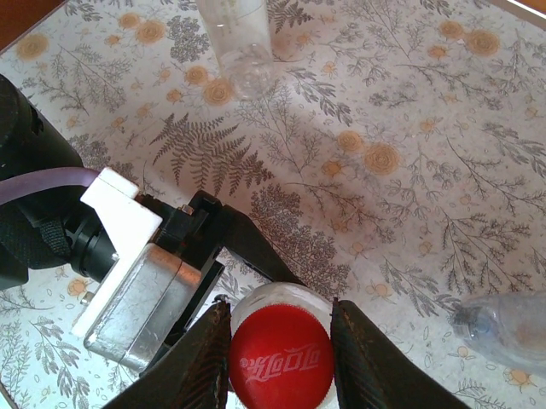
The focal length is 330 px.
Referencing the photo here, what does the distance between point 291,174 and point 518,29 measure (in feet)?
1.106

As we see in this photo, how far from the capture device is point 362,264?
336mm

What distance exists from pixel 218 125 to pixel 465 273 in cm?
31.3

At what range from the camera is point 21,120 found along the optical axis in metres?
0.146

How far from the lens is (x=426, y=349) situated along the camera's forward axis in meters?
0.307

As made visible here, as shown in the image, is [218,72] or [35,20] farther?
[35,20]

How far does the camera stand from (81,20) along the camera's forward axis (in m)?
0.476

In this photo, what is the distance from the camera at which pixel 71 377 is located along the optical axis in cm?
32.8

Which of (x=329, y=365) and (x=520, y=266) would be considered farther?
(x=520, y=266)

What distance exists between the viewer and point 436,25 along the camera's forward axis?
0.418 metres

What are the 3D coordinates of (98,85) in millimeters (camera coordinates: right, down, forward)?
(-233, -162, 437)

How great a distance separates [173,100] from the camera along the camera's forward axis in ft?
1.374

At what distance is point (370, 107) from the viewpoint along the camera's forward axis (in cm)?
39.0

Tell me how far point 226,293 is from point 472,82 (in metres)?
0.372

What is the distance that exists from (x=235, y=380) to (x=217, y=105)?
37.1 cm

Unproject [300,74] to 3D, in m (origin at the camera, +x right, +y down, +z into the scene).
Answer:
(0.033, -0.166, 0.413)

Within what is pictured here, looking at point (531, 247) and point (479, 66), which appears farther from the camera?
point (479, 66)

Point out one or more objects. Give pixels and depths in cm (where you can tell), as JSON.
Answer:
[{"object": "clear bottle", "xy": [502, 328]}, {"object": "red bottle cap", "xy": [281, 358], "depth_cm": 8.5}]
